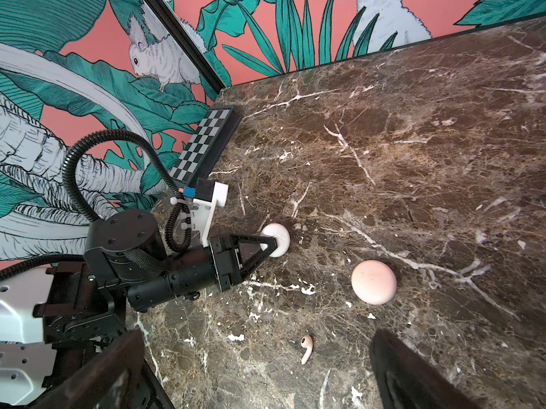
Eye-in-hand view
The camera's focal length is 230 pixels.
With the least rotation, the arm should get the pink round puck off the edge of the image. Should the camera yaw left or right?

Left.

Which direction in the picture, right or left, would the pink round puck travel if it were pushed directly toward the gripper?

Left.

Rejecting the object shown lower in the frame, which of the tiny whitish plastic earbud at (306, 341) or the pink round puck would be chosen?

The pink round puck.

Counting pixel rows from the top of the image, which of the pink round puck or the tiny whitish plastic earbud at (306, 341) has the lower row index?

The pink round puck.

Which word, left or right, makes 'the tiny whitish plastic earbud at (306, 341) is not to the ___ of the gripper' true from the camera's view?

Left.

